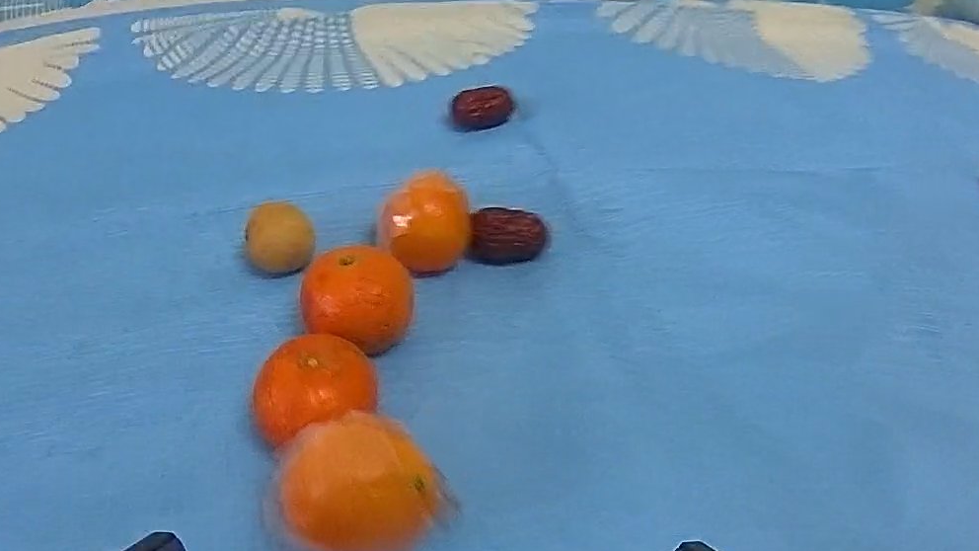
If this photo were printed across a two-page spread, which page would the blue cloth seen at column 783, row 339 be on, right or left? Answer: right
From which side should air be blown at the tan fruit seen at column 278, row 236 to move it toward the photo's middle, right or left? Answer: left
